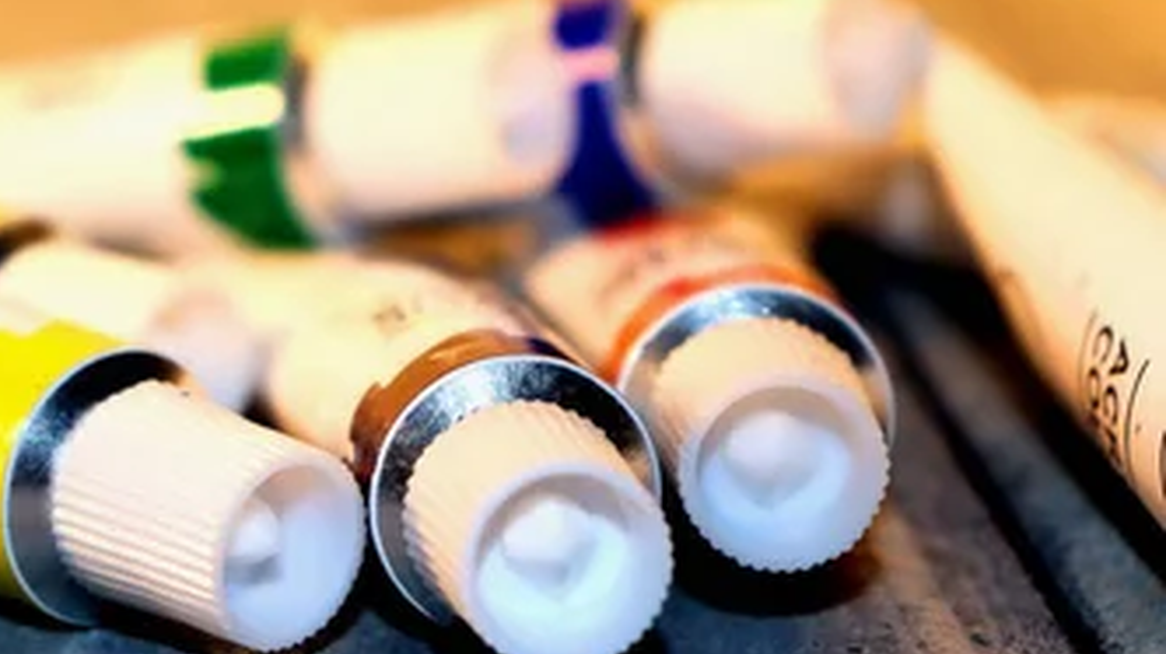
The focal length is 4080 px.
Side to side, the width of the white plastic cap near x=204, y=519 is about 0.012 meters.
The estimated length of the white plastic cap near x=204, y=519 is 0.018 meters.
